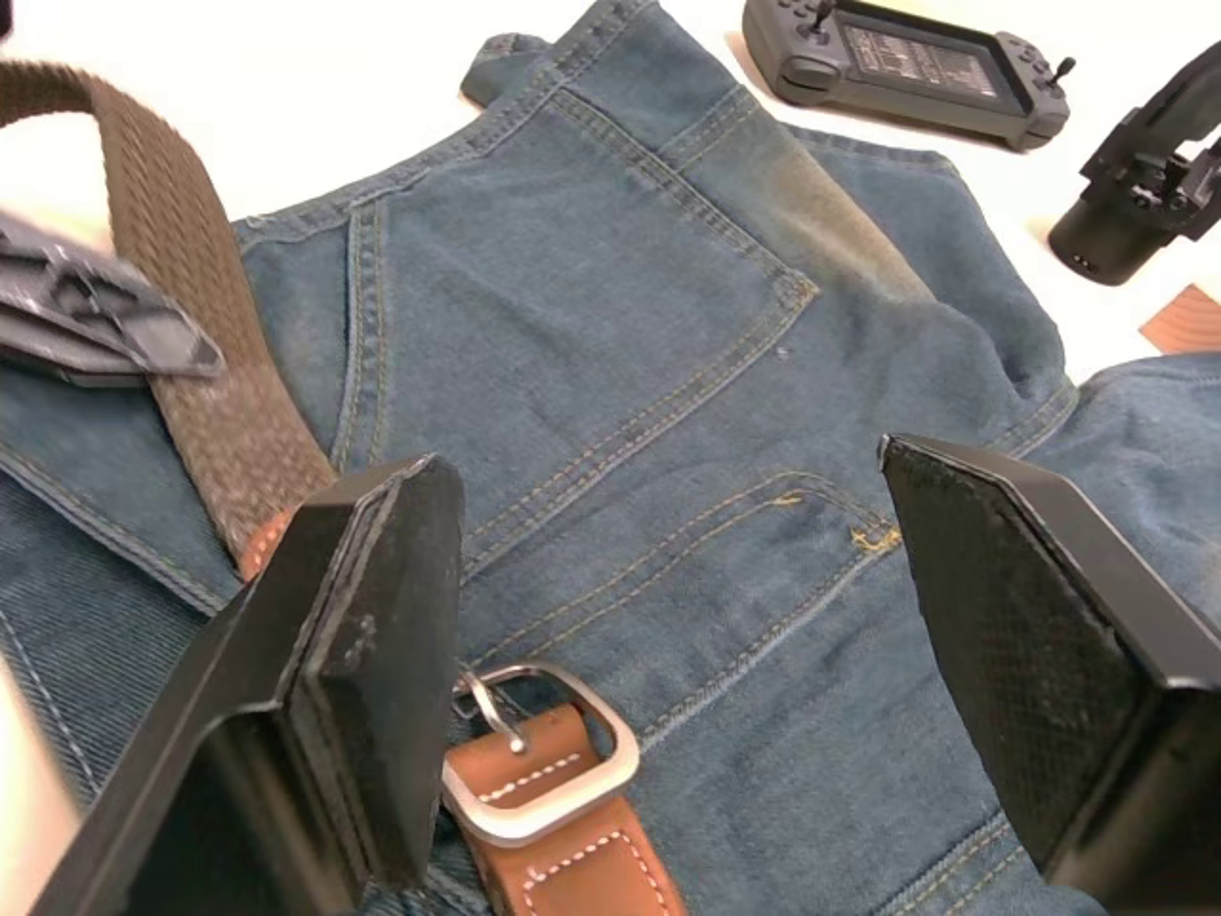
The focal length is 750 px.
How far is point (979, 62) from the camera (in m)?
0.49
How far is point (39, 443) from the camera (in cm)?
17.1
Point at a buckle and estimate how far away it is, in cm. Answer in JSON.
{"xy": [86, 319], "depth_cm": 17.2}
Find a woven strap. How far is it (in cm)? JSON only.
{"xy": [252, 457], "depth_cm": 18.4}
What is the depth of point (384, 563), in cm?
6.8
